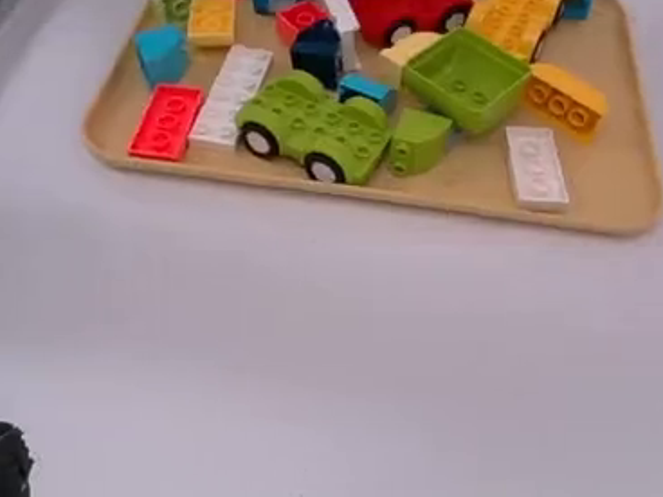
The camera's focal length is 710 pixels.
Is the tan tray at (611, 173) right of the gripper or left of it? -> Right.
